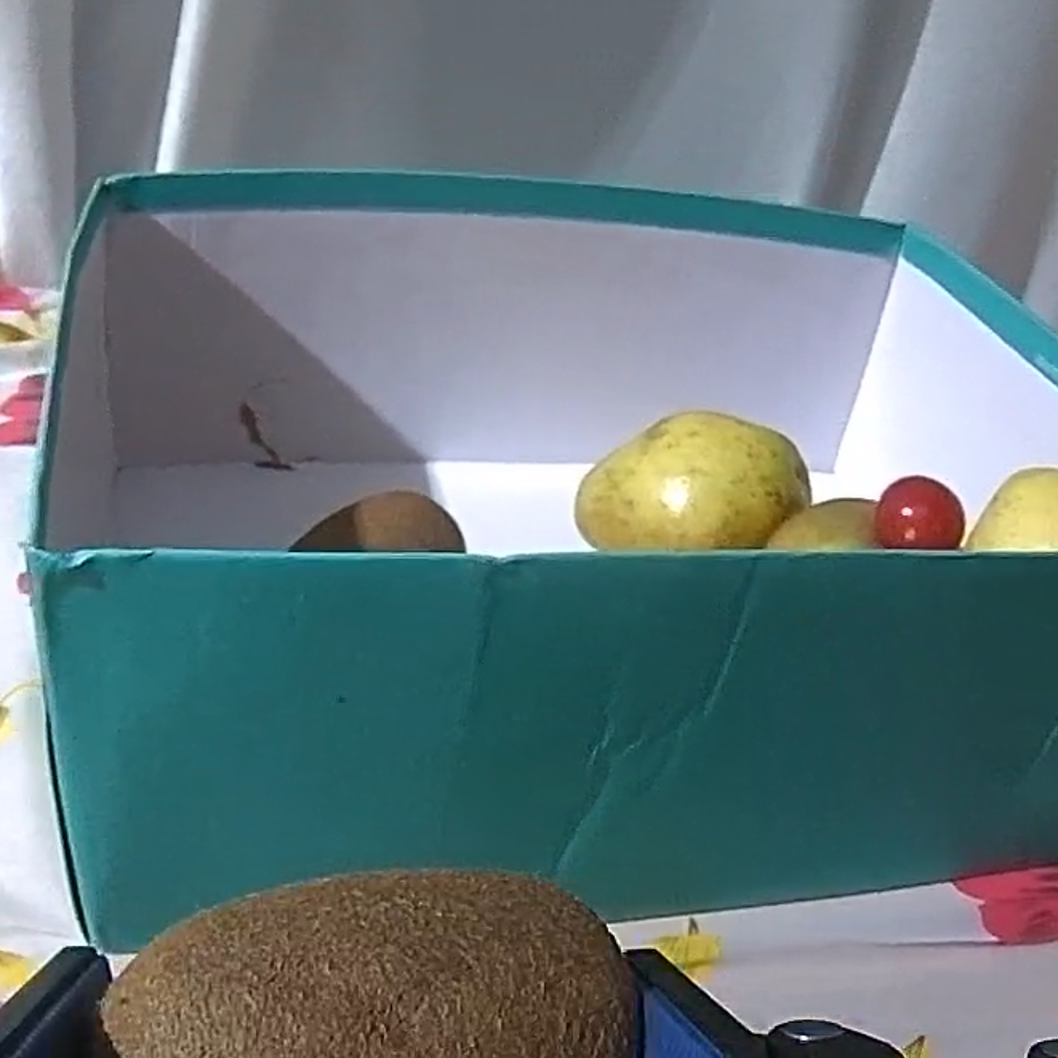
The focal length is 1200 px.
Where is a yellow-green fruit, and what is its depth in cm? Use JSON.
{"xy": [693, 482], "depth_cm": 33.5}
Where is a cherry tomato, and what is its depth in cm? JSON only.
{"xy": [916, 511], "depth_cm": 29.1}
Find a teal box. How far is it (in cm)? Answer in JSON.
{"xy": [641, 729], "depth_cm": 23.0}
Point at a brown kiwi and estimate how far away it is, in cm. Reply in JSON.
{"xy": [365, 1045], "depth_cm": 11.8}
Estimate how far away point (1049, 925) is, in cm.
27.7
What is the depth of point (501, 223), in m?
0.365
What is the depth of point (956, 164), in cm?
49.4
